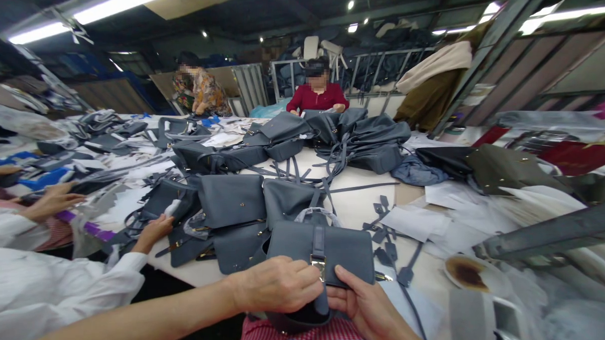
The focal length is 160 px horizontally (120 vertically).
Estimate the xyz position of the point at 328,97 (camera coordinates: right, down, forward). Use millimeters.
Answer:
(220, -858, 1456)

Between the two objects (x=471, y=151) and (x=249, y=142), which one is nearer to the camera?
(x=471, y=151)

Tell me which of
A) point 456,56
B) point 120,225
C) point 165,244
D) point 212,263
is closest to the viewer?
point 212,263

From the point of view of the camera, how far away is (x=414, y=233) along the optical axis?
1.850 ft

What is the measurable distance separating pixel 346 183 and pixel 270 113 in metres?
1.685

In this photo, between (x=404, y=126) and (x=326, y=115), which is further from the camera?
(x=326, y=115)

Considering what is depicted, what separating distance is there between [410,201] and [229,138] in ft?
4.182

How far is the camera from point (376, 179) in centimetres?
82.9

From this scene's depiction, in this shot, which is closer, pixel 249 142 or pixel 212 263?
pixel 212 263

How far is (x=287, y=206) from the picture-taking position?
561mm

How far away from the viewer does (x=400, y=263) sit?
1.650 feet

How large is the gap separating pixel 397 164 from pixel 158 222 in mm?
1108

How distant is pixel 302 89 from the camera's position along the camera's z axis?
4.984ft

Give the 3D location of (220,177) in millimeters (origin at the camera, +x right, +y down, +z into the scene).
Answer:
(-315, 40, 570)

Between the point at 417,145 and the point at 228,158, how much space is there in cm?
111.7

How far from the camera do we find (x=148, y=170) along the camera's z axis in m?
0.894

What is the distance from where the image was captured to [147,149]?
118.4 centimetres

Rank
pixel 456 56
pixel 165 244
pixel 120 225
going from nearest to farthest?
pixel 165 244, pixel 120 225, pixel 456 56

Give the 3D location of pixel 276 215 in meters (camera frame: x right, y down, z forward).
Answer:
(-0.085, 0.193, 0.493)

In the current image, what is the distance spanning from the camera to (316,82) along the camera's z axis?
4.408 ft

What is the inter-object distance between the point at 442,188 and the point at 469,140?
32.52 inches

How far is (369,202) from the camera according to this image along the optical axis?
0.716 m

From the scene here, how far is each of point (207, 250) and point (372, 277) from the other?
51.6 centimetres
